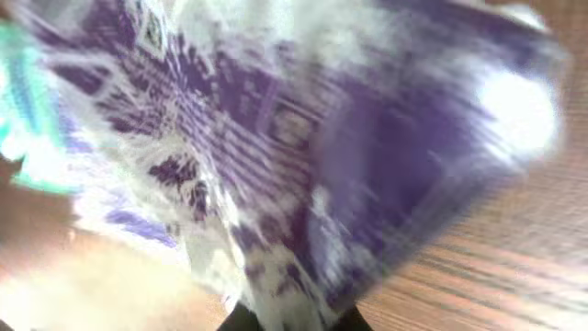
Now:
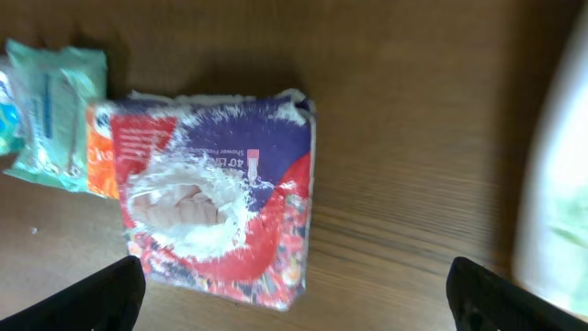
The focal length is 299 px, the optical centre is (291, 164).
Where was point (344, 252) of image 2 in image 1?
[444, 297]
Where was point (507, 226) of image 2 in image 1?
out of view
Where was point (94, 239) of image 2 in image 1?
[122, 246]
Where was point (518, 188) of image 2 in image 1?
out of view
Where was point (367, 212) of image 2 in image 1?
[488, 236]
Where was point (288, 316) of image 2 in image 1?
out of view
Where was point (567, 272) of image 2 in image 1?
out of view
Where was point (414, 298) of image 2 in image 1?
out of view
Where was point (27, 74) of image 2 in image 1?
[1, 57]
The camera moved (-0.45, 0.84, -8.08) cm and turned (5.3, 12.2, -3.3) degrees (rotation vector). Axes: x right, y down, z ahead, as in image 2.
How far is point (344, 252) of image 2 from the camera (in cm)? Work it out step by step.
Match in image 1: (444, 297)
Lens distortion: small
With the camera's turn undone = (444, 297) rotated by (-5.3, -12.2, 3.3) degrees = (367, 326)
Parallax in y = 326 - 252 = 74 px
Pixels from centre = 326 - 164 = 162 px
Depth = (focal length * move down - pixels from centre * move ahead) / parallax = (299 * 0.84 - 162 * (-8.08)) / 74 = (251.16 - (-1308.96)) / 74 = 1560.12 / 74 = 21.1 cm
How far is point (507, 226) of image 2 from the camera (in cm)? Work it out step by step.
Match in image 1: out of view, so can't triangulate
Estimated depth ≈ 17.4 cm
